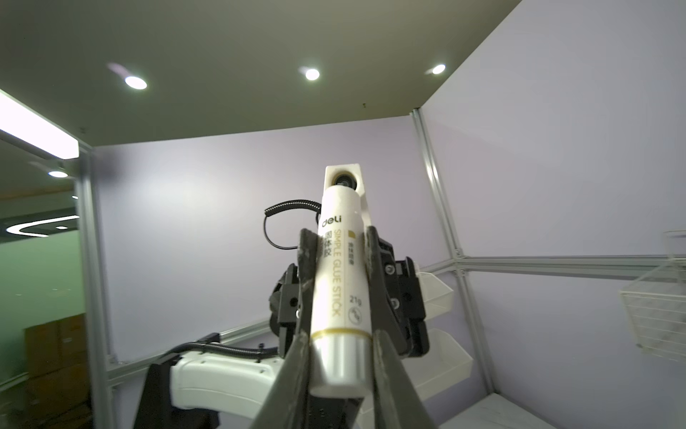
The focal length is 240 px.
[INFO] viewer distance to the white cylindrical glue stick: 9cm.
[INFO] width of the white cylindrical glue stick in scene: 2cm.
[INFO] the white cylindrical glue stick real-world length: 9cm.
